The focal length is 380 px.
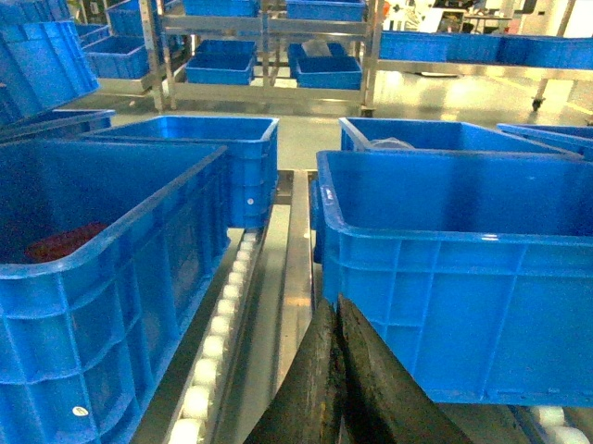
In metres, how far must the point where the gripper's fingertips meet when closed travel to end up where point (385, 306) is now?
0.20

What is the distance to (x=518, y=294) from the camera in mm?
289

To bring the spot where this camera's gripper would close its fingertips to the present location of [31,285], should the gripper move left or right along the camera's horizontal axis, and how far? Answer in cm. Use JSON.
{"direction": "left", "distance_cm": 15.9}

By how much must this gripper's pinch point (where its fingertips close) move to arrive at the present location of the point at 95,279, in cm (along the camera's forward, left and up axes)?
(13.7, 14.1, -0.9)

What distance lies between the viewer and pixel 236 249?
0.71 m

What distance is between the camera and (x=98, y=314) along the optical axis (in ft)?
0.81

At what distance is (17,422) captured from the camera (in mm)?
241

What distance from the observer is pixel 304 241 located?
648 mm

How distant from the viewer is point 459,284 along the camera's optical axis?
28.5 centimetres

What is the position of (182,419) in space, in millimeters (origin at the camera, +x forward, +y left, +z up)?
(327, 107, -166)

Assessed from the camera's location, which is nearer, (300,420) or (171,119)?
(300,420)

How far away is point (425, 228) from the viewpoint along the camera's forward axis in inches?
24.44

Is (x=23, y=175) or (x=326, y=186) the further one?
(x=23, y=175)

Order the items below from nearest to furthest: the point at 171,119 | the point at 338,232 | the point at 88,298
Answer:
the point at 88,298
the point at 338,232
the point at 171,119

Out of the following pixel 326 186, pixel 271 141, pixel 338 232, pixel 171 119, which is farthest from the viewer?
pixel 171 119

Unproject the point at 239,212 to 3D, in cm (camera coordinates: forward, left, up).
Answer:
(68.4, 11.9, 3.3)

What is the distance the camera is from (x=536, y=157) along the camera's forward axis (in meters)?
0.59

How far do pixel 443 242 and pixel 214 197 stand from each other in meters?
0.36

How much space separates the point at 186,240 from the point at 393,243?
0.26m

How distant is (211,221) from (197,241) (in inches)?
2.72

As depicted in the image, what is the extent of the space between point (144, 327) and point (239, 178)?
0.39 metres

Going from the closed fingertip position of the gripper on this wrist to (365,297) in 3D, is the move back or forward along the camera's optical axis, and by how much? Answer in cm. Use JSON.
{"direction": "forward", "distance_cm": 19.1}

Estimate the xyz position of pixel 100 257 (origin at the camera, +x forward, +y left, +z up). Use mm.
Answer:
(240, 131, -18)

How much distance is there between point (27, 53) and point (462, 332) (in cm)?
93.3

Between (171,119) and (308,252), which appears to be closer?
(308,252)

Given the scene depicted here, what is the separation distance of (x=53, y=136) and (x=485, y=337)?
0.87m

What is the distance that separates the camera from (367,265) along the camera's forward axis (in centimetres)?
27.8
